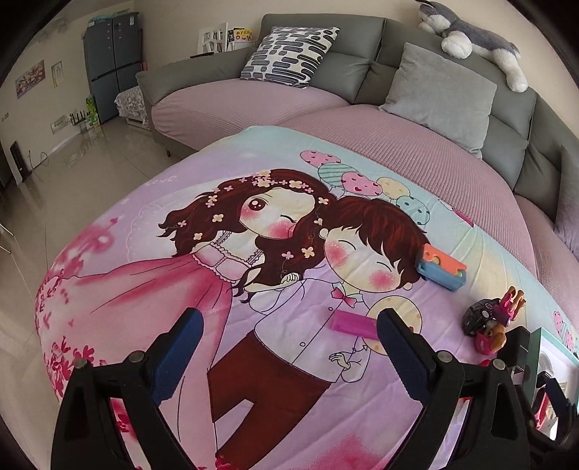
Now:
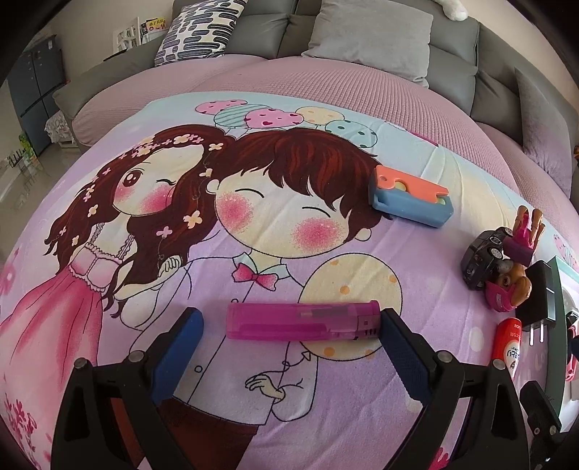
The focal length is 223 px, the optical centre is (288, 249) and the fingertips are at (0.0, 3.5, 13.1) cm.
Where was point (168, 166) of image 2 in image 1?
[288, 206]
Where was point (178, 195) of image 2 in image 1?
[297, 231]
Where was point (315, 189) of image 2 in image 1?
[385, 251]
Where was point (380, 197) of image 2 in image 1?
[422, 265]
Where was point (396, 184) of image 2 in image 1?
[433, 259]
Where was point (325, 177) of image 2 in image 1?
[392, 243]
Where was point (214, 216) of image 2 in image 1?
[322, 254]
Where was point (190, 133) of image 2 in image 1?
[301, 181]
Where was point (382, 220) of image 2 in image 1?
[420, 279]
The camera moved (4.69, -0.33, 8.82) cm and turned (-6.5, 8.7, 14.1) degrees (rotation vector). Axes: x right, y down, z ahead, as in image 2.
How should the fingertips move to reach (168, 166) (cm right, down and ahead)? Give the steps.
Match in image 1: (288, 206)
Lens distortion: too large to triangulate
Depth: about 15.8 cm
Right of the camera: about -10.0 cm
Down from the camera: about -6.9 cm
From the fingertips = (right, down, depth) - fingertips = (-10.0, -6.9, 15.8) - (0.0, 3.5, 13.1) = (-10.0, -10.4, 2.7) cm
If I closed now, would that point be between the fingertips? no
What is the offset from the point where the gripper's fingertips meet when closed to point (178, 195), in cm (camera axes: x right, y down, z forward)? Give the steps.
Match in image 1: (297, 231)
Lens distortion: too large to triangulate
Depth: about 14.5 cm
Right of the camera: about -8.0 cm
Down from the camera: about -3.9 cm
From the fingertips = (right, down, depth) - fingertips = (-8.0, -3.9, 14.5) - (0.0, 3.5, 13.1) = (-8.0, -7.4, 1.4) cm
If I closed now, would that point be between the fingertips? no
